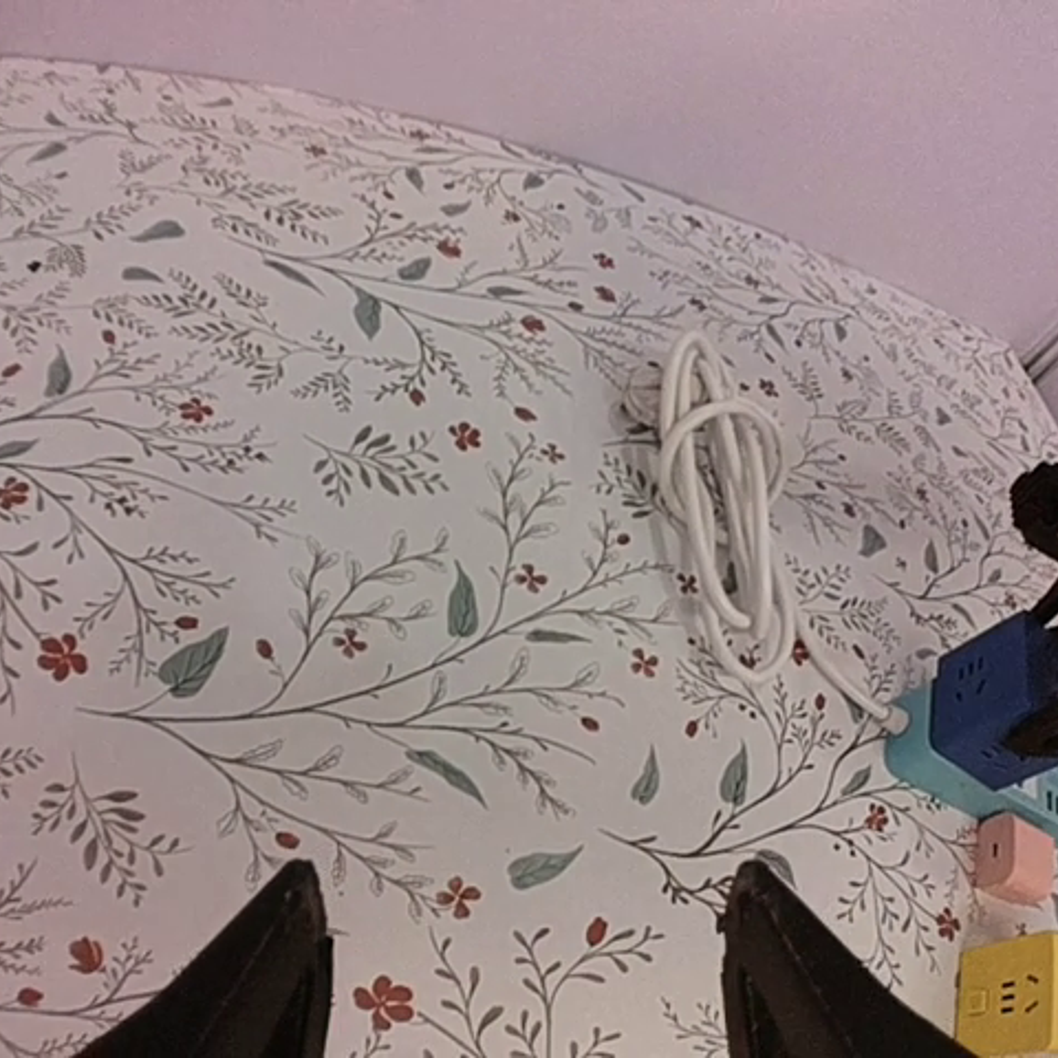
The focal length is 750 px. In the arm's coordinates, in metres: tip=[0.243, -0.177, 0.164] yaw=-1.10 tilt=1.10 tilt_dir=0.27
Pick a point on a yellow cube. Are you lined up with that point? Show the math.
Yellow cube: pixel (1032, 992)
Going straight down, the gripper lands at: (338, 949)
Offset right in the picture ~ 0.293 m
Offset up in the picture ~ -0.042 m
Picture right, in the arm's axes = (cos(yaw), sin(yaw)) = (cos(-1.10), sin(-1.10)) = (0.454, -0.891)
Picture up, in the arm's axes = (-sin(yaw), cos(yaw)) = (0.891, 0.454)
Move = offset right * picture right + offset up * picture up = 0.293 * (0.454, -0.891) + (-0.042) * (0.891, 0.454) = (0.096, -0.280) m
Target = tip + move = (0.243, -0.177) + (0.096, -0.280) = (0.339, -0.457) m
Distance to move = sqrt(0.096**2 + (-0.280)**2) = 0.296 m
Lined up (within 0.02 m)? 0.296 >= 0.02, so no
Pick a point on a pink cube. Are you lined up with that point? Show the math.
Pink cube: pixel (1012, 849)
Going straight down, the gripper lands at: (338, 949)
Offset right in the picture ~ 0.325 m
Offset up in the picture ~ 0.033 m
Picture right, in the arm's axes = (cos(yaw), sin(yaw)) = (cos(-1.10), sin(-1.10)) = (0.454, -0.891)
Picture up, in the arm's axes = (-sin(yaw), cos(yaw)) = (0.891, 0.454)
Move = offset right * picture right + offset up * picture up = 0.325 * (0.454, -0.891) + 0.033 * (0.891, 0.454) = (0.177, -0.275) m
Target = tip + move = (0.243, -0.177) + (0.177, -0.275) = (0.420, -0.452) m
Distance to move = sqrt(0.177**2 + (-0.275)**2) = 0.327 m
Lined up (within 0.02 m)? 0.327 >= 0.02, so no
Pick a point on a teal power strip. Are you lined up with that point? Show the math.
Teal power strip: pixel (1052, 803)
Going straight down, the gripper lands at: (338, 949)
Offset right in the picture ~ 0.369 m
Offset up in the picture ~ 0.055 m
Picture right, in the arm's axes = (cos(yaw), sin(yaw)) = (cos(-1.10), sin(-1.10)) = (0.454, -0.891)
Picture up, in the arm's axes = (-sin(yaw), cos(yaw)) = (0.891, 0.454)
Move = offset right * picture right + offset up * picture up = 0.369 * (0.454, -0.891) + 0.055 * (0.891, 0.454) = (0.217, -0.304) m
Target = tip + move = (0.243, -0.177) + (0.217, -0.304) = (0.460, -0.481) m
Distance to move = sqrt(0.217**2 + (-0.304)**2) = 0.374 m
Lined up (within 0.02 m)? 0.374 >= 0.02, so no
